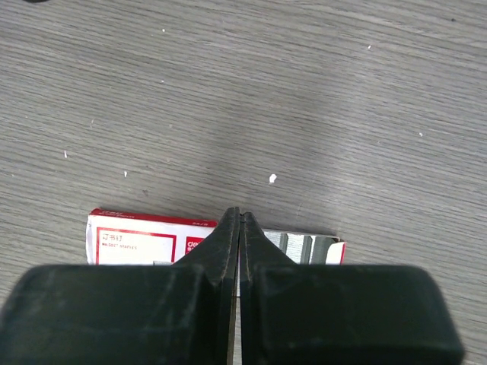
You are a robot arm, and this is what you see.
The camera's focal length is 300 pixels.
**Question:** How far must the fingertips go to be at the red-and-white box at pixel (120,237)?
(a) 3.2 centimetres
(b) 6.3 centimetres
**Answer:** (b) 6.3 centimetres

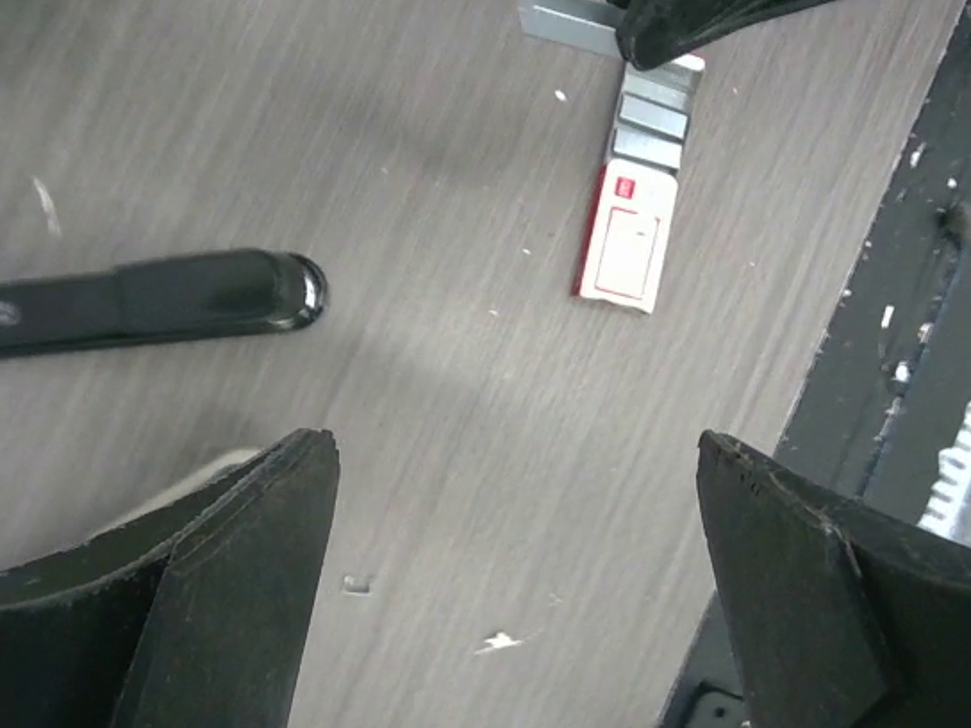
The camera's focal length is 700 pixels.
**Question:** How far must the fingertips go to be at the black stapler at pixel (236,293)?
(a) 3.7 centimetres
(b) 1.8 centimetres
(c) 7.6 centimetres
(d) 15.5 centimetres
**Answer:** (d) 15.5 centimetres

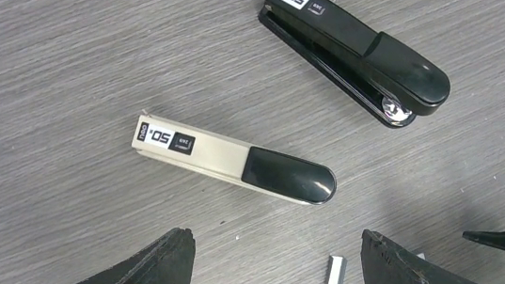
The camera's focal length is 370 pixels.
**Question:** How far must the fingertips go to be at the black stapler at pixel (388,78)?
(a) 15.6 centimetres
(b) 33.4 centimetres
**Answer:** (a) 15.6 centimetres

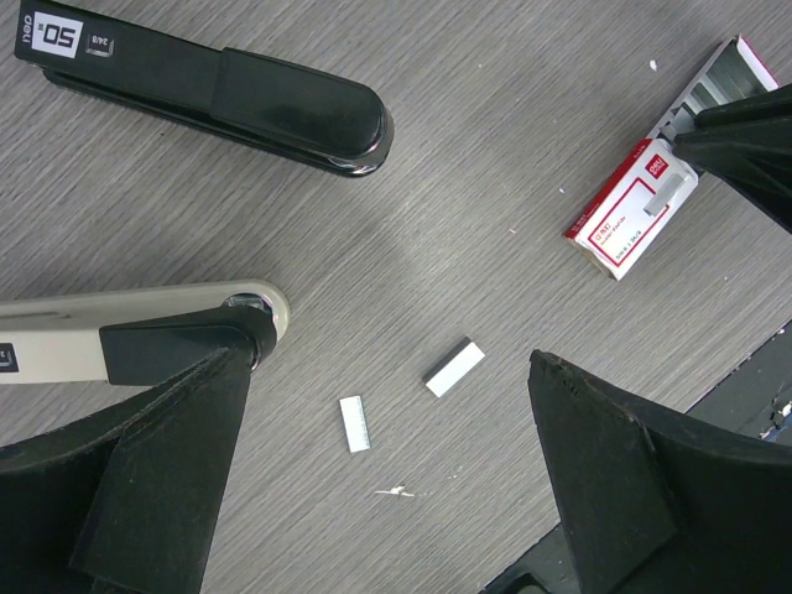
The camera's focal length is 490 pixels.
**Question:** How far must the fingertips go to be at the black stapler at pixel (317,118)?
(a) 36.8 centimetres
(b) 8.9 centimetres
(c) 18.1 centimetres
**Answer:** (b) 8.9 centimetres

